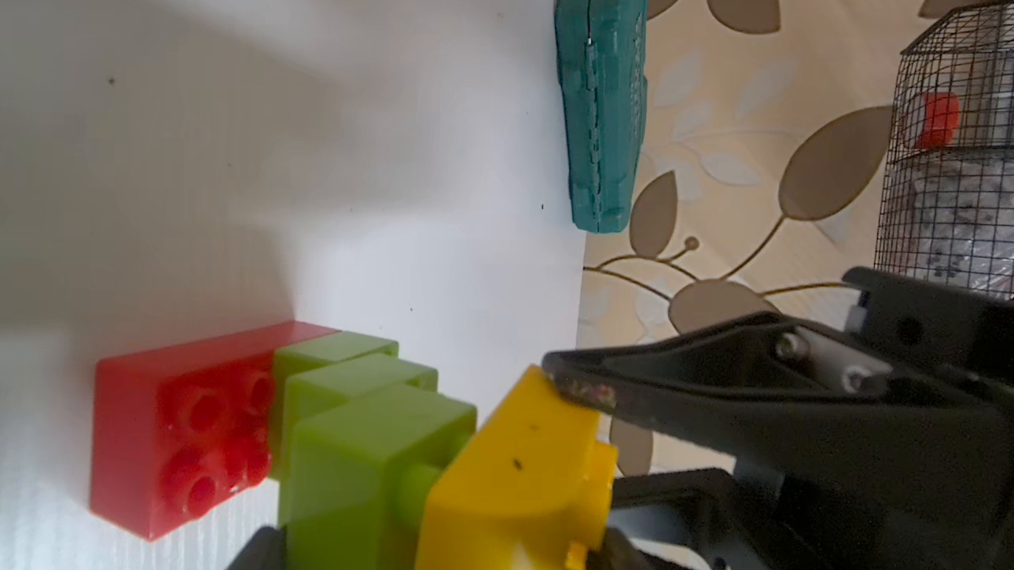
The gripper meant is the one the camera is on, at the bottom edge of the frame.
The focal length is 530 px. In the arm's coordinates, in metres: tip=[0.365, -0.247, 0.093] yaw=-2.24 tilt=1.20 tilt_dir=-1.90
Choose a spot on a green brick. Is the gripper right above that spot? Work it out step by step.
Green brick: pixel (365, 479)
Going straight down, the gripper lands at: (224, 490)
Error right in the picture ≈ -0.015 m, after correcting for the viewing angle (in raw pixels, the point is right of the landing spot)
Error up in the picture ≈ 0.020 m
Picture right, in the arm's axes = (cos(yaw), sin(yaw)) = (cos(-2.24), sin(-2.24)) = (-0.620, -0.784)
Picture up, in the arm's axes = (-sin(yaw), cos(yaw)) = (0.784, -0.620)
Move = error right × picture right + error up × picture up = -0.015 × (-0.620, -0.784) + 0.020 × (0.784, -0.620) = (0.025, -0.001) m
New position = tip + move = (0.365, -0.247) + (0.025, -0.001) = (0.390, -0.248) m
Distance to move = √(0.025² + (-0.001)²) = 0.025 m
Lined up (within 0.02 m)? 0.025 ≥ 0.02, so no
